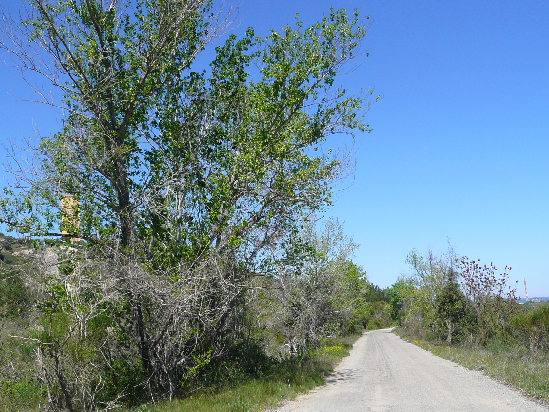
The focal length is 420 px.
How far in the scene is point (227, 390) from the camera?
33.6 feet

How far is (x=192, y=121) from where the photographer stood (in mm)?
12118

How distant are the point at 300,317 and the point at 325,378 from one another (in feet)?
19.5

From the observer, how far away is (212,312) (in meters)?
11.1

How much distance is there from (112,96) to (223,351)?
7406 mm

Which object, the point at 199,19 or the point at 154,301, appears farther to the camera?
the point at 199,19

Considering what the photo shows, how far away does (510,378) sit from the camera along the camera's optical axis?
10.9m

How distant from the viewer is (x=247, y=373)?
40.5 ft

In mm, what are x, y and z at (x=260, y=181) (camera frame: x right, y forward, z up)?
(-370, 11345, 652)

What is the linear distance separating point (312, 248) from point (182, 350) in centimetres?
490

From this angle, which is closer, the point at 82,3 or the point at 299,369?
the point at 82,3

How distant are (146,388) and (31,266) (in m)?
4.10

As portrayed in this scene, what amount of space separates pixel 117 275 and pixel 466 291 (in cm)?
2191

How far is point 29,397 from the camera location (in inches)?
401

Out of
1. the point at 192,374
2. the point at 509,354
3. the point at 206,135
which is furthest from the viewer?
the point at 509,354

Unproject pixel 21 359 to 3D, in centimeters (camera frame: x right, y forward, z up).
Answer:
(-779, 1287, -472)

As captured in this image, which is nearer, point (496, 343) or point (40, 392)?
point (40, 392)

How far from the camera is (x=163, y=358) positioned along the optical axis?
400 inches

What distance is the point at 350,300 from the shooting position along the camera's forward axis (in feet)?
98.9

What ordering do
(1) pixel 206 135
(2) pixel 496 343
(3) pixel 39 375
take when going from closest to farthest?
(3) pixel 39 375 < (1) pixel 206 135 < (2) pixel 496 343

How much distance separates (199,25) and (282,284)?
8.23m

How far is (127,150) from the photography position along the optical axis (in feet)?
32.1

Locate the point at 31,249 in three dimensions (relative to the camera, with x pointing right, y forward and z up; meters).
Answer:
(-5.33, 9.24, -0.95)
